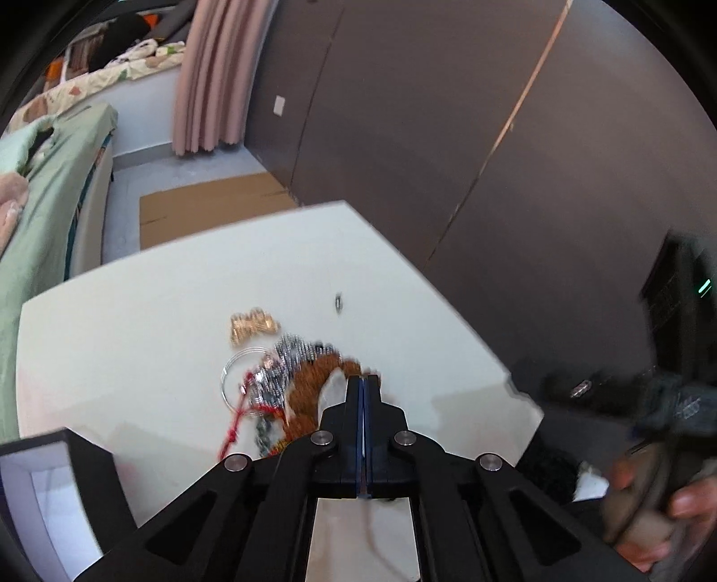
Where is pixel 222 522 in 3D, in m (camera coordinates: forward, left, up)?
(0.042, 0.031, -0.047)

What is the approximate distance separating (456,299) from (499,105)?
0.504 metres

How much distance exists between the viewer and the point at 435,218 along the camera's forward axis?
664 millimetres

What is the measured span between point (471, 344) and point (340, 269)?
0.506 feet

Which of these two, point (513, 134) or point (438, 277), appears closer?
point (513, 134)

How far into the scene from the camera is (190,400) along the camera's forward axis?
0.157 metres

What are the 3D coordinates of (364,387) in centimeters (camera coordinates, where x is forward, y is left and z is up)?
(11.6, -0.2, -3.3)

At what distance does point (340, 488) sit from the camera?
0.066 metres

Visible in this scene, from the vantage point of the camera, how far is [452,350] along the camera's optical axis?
0.254 metres

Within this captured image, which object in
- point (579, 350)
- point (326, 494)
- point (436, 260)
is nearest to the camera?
point (326, 494)

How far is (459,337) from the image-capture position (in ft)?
0.874

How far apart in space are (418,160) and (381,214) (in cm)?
21.4

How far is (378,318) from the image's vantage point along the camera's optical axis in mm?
253

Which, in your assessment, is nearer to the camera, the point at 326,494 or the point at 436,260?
the point at 326,494

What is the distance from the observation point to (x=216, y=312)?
0.205 meters

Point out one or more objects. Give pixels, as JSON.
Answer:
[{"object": "silver bangle", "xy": [233, 381]}]

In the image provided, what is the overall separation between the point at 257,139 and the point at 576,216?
1.505 meters

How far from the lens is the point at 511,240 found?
1.738 ft
